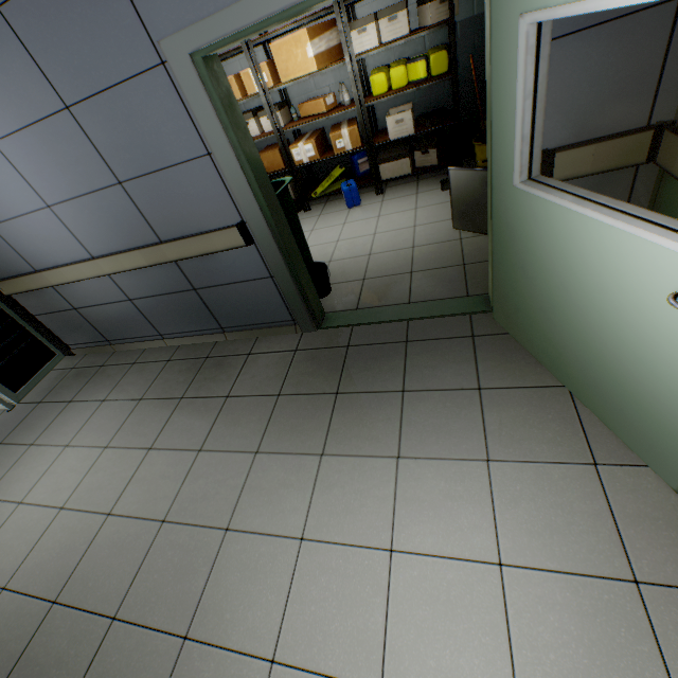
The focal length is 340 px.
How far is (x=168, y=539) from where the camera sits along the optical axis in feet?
6.92

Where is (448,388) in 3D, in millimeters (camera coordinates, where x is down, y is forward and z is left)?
(335, 2307, -746)

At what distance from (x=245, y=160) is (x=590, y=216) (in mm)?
1965

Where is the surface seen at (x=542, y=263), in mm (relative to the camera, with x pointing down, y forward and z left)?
(-400, 1791, -1077)

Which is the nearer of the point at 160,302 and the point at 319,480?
the point at 319,480

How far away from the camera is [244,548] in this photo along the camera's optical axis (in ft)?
6.35

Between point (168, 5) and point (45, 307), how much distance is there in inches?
135

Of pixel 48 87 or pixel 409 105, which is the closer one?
pixel 48 87

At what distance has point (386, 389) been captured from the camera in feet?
8.06

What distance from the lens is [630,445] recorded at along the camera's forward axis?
1678 millimetres

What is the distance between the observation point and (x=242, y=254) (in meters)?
2.76

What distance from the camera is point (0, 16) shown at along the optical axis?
1922 mm

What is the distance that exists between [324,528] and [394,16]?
5.77 metres

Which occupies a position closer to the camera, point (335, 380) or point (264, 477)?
point (264, 477)

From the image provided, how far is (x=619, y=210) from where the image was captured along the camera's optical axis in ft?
4.28

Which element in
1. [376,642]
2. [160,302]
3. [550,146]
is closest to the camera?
[376,642]

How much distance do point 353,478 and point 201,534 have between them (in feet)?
3.25

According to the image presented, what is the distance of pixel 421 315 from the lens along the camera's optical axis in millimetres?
2883

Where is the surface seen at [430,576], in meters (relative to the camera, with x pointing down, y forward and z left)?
(1.11, 1.58, -0.43)

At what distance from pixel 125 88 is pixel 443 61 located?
12.4 ft

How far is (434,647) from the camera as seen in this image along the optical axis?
1408mm

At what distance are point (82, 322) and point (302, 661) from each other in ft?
13.0

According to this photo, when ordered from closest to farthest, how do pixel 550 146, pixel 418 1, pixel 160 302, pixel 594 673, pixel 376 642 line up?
pixel 594 673 → pixel 376 642 → pixel 550 146 → pixel 160 302 → pixel 418 1
